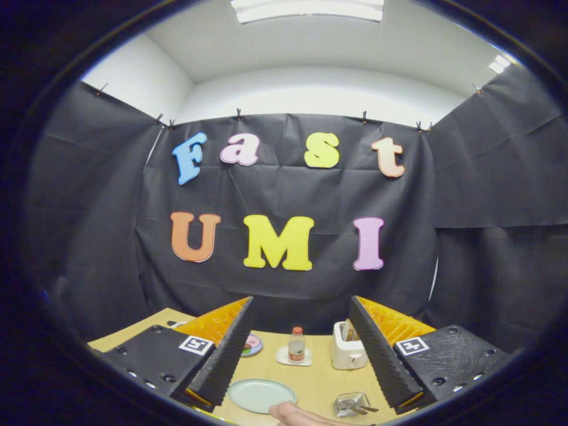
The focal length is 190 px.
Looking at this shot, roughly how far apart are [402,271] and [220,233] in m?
1.009

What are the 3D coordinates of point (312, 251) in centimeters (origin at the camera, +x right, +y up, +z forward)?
(14.1, -22.0, 93.3)

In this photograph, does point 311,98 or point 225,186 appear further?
point 311,98

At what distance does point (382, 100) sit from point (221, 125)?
4.186ft

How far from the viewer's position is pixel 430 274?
747 mm

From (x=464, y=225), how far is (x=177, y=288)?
1.596 metres

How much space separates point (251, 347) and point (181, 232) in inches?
32.17

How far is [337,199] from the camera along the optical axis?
3.203 ft

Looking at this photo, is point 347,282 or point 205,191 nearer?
point 347,282

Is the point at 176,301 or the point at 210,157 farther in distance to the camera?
the point at 210,157

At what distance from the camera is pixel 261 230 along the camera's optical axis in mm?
989

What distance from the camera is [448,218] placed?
697 mm

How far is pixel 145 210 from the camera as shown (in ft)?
3.383

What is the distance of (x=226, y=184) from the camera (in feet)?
3.541

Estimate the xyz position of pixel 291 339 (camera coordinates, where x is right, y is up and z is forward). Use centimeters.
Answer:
(0.8, -47.5, 49.3)

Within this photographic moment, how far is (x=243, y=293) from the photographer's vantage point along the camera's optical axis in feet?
3.046

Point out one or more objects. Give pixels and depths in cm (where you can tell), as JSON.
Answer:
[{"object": "toaster", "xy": [348, 354], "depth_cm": 40.1}, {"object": "wire holder", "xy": [352, 404]}]

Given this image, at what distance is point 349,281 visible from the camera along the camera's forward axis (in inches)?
34.05
